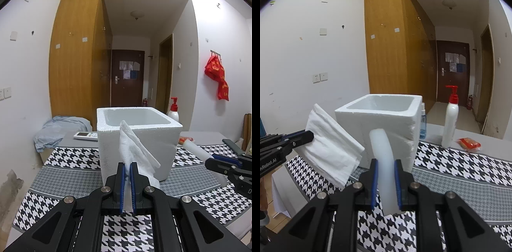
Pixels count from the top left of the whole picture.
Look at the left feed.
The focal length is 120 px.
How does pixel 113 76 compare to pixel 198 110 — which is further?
pixel 113 76

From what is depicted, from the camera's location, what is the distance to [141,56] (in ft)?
11.05

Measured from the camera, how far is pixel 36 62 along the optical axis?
0.89 metres

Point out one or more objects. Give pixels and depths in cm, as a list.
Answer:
- tube [195, 149]: 15.9 cm
- white foam box [158, 144]: 23.4 cm
- remote control [85, 135]: 49.3 cm
- folded white tissue [132, 149]: 13.6 cm
- houndstooth tablecloth [68, 186]: 25.6 cm

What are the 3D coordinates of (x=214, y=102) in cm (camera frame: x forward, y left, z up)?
(129.0, -121.6, 35.4)

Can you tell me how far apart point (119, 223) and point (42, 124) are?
1.41 meters

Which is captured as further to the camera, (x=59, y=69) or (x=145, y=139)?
(x=59, y=69)

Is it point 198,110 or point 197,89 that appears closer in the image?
point 197,89

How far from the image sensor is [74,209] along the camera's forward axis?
57 millimetres

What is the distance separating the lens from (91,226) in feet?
0.14

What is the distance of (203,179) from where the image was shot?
11.02 inches

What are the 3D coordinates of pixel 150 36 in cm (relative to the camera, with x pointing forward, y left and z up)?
(293.9, -74.7, 287.2)

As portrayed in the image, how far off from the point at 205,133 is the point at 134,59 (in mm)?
3570

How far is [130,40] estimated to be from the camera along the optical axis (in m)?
3.15

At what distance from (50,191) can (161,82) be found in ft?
9.57

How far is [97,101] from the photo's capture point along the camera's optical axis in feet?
5.62

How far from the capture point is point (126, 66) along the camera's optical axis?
3487mm

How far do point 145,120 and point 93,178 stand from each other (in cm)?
23.5
